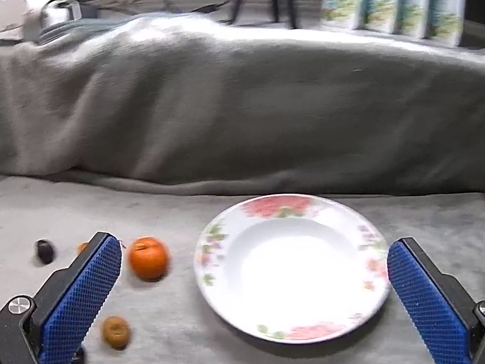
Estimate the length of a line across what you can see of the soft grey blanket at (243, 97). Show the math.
True size ≈ 20.8 cm
Endpoints: (239, 193), (247, 28)
Size in the image = sqrt((247 - 239)^2 + (193 - 28)^2) = 165 px
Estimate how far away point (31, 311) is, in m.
0.061
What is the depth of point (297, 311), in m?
0.270
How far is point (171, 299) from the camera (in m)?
0.279
